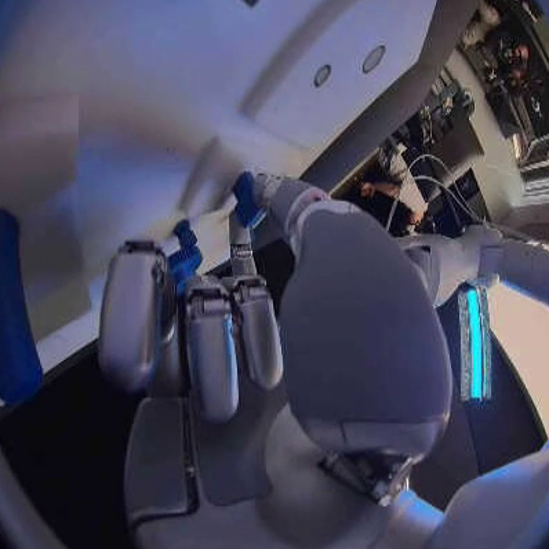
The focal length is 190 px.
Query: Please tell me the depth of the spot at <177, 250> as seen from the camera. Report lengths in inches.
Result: 6.2 in
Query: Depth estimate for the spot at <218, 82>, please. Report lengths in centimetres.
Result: 5.7 cm
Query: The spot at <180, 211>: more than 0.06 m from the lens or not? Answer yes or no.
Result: yes
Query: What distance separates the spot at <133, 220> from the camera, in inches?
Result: 3.3 in
